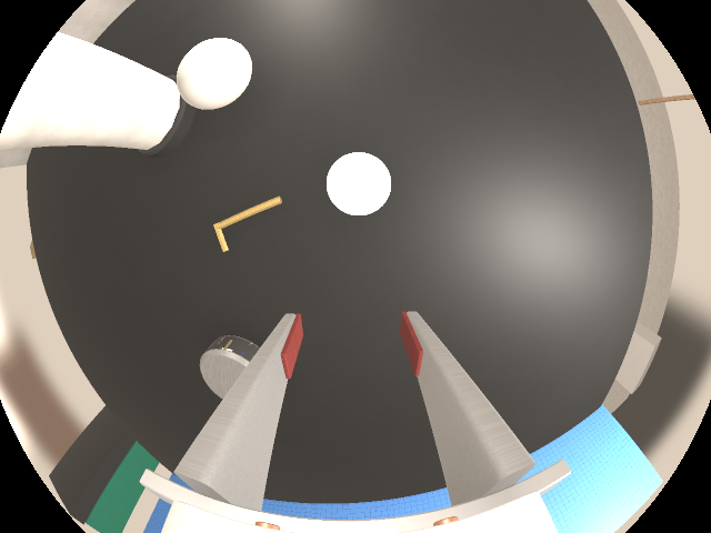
Question: Report the depth value at the cap at (358,183).
Answer: Around 156 mm

Question: Report the depth value at the can at (226,362).
Answer: Around 196 mm

Question: Report the depth value at the hex key at (241,217).
Answer: Around 185 mm

